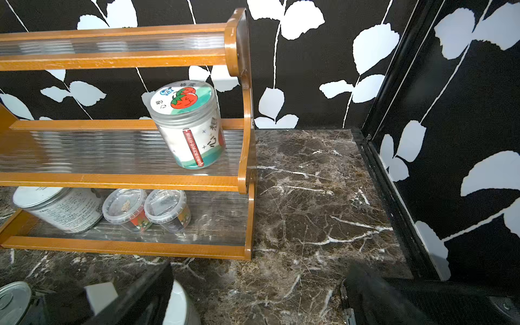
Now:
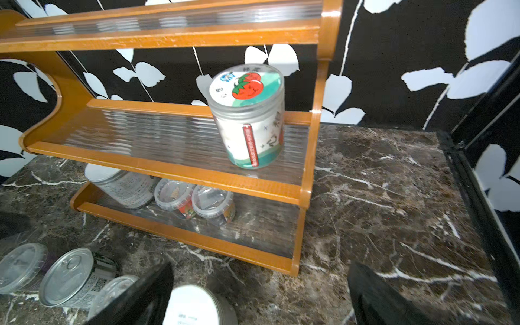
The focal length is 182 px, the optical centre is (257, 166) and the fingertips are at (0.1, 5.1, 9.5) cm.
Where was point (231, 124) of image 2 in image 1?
[173, 130]
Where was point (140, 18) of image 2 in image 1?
[75, 41]
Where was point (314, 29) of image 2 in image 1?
[222, 55]
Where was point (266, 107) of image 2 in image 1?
[201, 113]
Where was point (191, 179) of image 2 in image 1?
[141, 185]
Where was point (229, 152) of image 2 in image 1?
[175, 156]
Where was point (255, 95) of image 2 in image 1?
[190, 105]
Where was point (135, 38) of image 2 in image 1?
[73, 60]
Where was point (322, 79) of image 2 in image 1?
[248, 91]
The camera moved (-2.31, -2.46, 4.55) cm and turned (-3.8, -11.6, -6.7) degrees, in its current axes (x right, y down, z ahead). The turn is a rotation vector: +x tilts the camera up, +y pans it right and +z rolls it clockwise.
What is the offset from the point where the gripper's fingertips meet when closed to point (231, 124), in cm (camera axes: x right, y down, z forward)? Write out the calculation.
Same point in image 1: (173, 130)
Lens distortion: small
Without the rotation = (173, 130) rotated by (3.8, 11.6, 6.7) degrees = (218, 113)
Disparity in x = 218 - 231 = -13 px
Pixels from centre = 218 - 257 = -39 px
Depth = (focal length · move right - pixels from centre · move ahead) / disparity = (182 · (-2.31) - (-39) · 4.55) / (-13) = (-420.42 - (-177.45)) / (-13) = -242.97 / (-13) = 18.7 cm
Right of the camera ≈ -2.6 cm
Down from the camera ≈ -4.0 cm
From the fingertips = (right, down, depth) - fingertips = (-2.6, -4.0, 18.7) - (0.1, 5.1, 9.5) = (-2.7, -9.1, 9.2) cm
Between the fingers? no
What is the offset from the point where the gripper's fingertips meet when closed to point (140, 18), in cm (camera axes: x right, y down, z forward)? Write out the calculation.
Same point in image 1: (75, 41)
Lens distortion: small
Without the rotation = (75, 41) rotated by (3.8, 11.6, 6.7) degrees = (144, 27)
Disparity in y = 27 - 18 = 9 px, too small to triangulate
Estimated depth ≈ 20.4 cm
Right of the camera ≈ -13.1 cm
Down from the camera ≈ -15.6 cm
From the fingertips = (right, down, depth) - fingertips = (-13.1, -15.6, 20.4) - (0.1, 5.1, 9.5) = (-13.2, -20.7, 10.9) cm
Between the fingers? no
